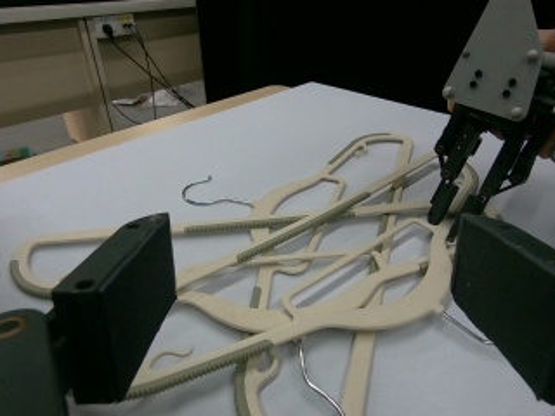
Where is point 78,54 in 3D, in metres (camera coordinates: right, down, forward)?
(-0.789, -0.611, 1.497)

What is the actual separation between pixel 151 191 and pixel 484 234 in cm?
35.3

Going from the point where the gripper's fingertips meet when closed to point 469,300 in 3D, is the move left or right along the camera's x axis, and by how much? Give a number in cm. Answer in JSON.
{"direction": "right", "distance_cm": 3.6}

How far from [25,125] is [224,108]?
2.094m

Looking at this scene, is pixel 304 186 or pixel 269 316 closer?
pixel 269 316

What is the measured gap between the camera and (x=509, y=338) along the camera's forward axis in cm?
7.9

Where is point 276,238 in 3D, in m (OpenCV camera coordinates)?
(-0.001, 0.025, 0.310)

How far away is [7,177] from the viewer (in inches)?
18.11

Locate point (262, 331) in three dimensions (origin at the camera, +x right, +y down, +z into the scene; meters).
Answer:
(-0.009, 0.079, 0.239)

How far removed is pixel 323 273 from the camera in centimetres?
28.7

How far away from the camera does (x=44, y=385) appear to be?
0.164 ft

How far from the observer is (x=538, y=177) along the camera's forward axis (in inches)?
16.03

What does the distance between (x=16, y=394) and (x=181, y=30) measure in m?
1.929

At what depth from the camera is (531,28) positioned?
0.223 m

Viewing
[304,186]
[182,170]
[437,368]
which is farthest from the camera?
[182,170]

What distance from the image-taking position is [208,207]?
0.364 meters

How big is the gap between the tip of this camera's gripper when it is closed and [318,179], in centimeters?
29.2

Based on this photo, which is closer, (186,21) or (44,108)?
(44,108)

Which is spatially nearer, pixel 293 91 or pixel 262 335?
pixel 262 335

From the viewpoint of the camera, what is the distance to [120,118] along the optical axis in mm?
2248

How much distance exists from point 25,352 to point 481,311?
91 mm

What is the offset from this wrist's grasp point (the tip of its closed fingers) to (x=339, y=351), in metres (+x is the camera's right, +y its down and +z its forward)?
(0.027, 0.080, 0.117)

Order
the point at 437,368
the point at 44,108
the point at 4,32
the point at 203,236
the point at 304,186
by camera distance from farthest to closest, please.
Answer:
the point at 44,108 > the point at 4,32 > the point at 304,186 > the point at 203,236 > the point at 437,368

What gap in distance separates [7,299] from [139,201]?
13.9 cm

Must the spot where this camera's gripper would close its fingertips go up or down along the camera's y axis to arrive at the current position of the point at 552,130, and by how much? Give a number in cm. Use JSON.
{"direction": "up", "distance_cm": 6.2}

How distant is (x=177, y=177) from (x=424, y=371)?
30.6cm

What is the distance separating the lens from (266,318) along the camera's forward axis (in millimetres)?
247
